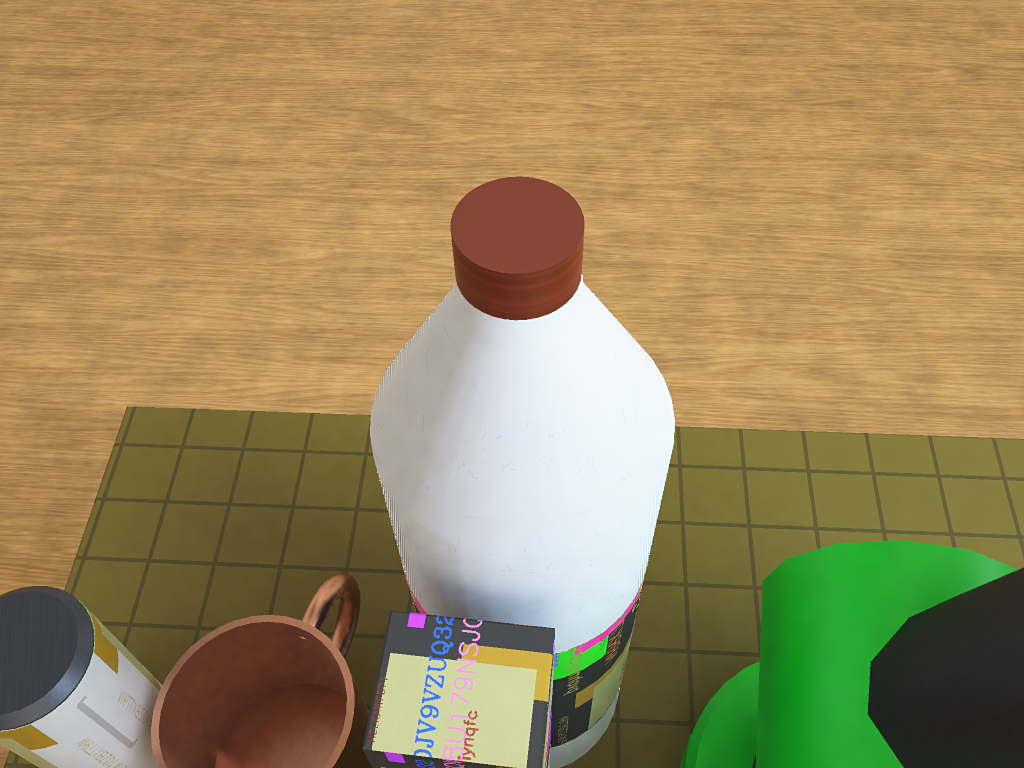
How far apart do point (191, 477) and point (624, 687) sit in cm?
26.1

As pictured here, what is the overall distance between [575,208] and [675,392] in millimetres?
1242

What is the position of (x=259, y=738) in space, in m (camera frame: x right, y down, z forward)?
(-0.118, 0.166, 0.454)

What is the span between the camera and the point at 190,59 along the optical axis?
6.304ft

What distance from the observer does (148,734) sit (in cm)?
40.3

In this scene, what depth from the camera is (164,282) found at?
1.585 meters

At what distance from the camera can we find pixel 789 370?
1457 mm

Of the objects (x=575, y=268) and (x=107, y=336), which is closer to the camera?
(x=575, y=268)

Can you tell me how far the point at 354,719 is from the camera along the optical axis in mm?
383

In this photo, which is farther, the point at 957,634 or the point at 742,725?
the point at 742,725

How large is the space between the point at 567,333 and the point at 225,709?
304mm

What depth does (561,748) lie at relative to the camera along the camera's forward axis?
42.0 centimetres

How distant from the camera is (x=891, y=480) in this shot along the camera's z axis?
53.0 centimetres

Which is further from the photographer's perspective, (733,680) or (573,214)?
(733,680)

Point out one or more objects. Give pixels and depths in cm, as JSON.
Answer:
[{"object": "mug", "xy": [267, 693], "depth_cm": 46.6}]

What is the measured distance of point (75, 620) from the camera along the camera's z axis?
352 millimetres

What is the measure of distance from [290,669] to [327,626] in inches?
1.58

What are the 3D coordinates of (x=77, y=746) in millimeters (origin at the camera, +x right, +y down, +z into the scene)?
(-163, 136, 365)
